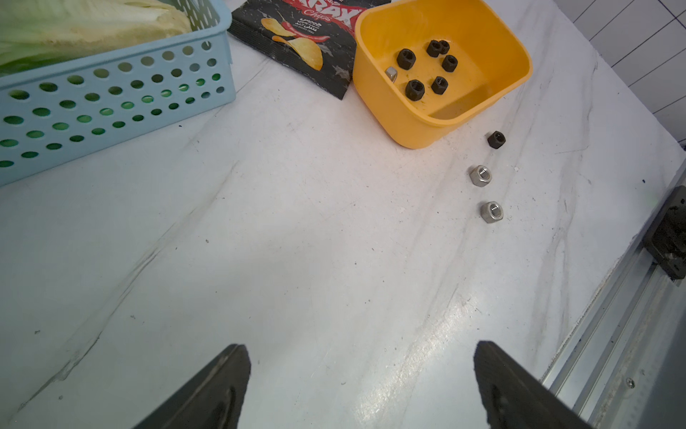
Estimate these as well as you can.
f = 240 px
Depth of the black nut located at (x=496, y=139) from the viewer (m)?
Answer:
0.343 m
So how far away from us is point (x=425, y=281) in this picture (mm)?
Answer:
260 mm
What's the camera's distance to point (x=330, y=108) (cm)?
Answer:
29.7 cm
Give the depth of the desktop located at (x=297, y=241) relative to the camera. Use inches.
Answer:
9.4 in
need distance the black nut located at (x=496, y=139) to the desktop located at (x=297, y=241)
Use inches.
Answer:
12.0 in
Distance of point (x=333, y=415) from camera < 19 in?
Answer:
yes
